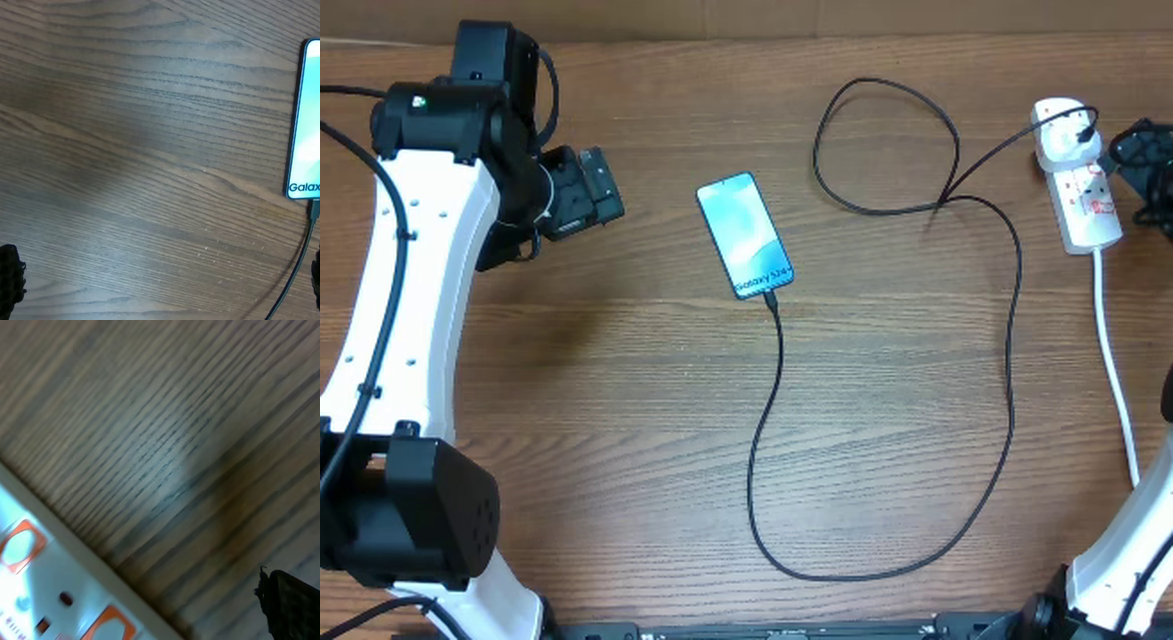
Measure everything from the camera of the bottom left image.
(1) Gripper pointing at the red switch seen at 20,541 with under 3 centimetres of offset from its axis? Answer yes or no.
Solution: No
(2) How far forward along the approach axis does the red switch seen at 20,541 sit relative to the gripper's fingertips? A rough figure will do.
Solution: 3 centimetres
